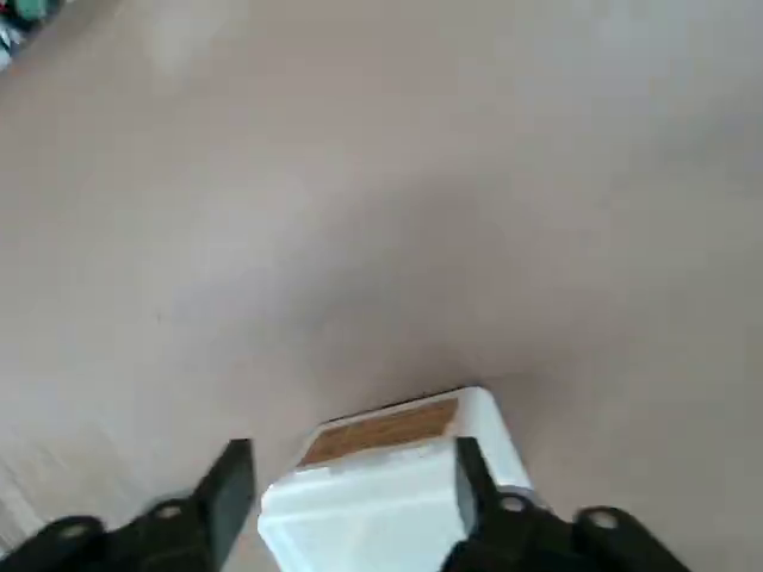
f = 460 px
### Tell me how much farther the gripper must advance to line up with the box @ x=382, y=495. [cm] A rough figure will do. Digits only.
19

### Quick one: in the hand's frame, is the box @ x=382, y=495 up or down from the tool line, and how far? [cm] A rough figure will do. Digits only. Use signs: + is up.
-13

